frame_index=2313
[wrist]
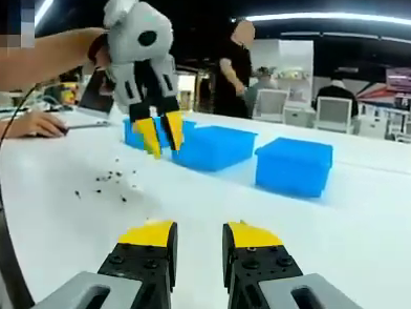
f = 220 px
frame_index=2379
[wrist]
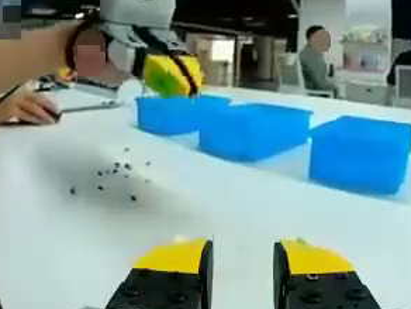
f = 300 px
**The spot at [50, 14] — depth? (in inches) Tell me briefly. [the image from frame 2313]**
Measured from the camera, the spot at [50, 14] is 126.0 inches away.

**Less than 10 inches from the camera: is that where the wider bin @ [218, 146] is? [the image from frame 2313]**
Nope.

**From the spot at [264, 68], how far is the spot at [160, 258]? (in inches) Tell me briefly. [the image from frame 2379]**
The spot at [160, 258] lies at a distance from the spot at [264, 68] of about 185.3 inches.

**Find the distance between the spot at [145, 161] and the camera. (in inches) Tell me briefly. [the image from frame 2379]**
Relative to the camera, the spot at [145, 161] sits at a depth of 15.0 inches.

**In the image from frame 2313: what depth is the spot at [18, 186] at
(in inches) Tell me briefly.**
From where the picture was taken, the spot at [18, 186] is about 8.8 inches away.

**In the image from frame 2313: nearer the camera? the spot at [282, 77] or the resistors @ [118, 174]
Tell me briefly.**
Of the spot at [282, 77] and the resistors @ [118, 174], the shallower in depth is the resistors @ [118, 174].

